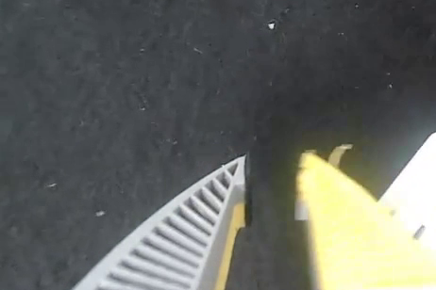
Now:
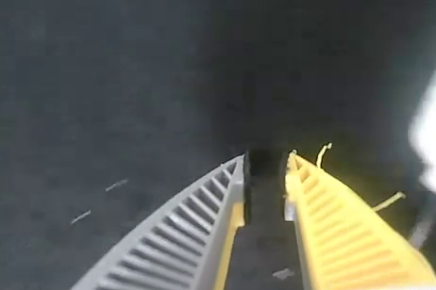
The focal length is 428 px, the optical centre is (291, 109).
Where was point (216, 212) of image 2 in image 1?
on the gripper
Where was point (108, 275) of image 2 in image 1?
on the gripper
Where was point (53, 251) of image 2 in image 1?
out of view
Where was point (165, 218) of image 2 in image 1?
on the gripper
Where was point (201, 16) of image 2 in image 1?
hidden
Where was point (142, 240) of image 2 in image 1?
on the gripper
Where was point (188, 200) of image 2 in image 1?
on the gripper
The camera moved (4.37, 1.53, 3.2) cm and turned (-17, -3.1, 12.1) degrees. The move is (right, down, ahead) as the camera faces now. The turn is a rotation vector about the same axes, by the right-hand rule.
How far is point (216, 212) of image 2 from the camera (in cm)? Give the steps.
Match in image 1: it moves with the camera, so can't triangulate
Depth ≈ 10.2 cm
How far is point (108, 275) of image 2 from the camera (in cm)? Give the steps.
Match in image 1: it moves with the camera, so can't triangulate
Depth ≈ 8.2 cm
